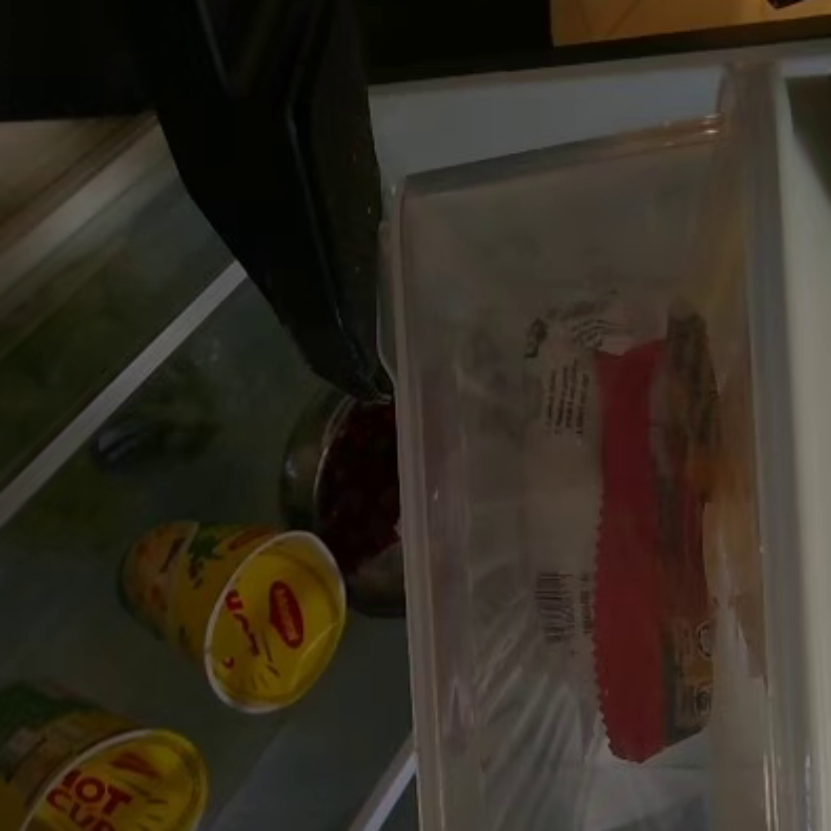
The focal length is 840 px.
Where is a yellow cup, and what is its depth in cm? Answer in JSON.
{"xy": [247, 600], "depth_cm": 45.8}
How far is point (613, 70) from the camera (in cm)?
42.8
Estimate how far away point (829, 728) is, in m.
0.08
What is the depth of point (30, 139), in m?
0.67
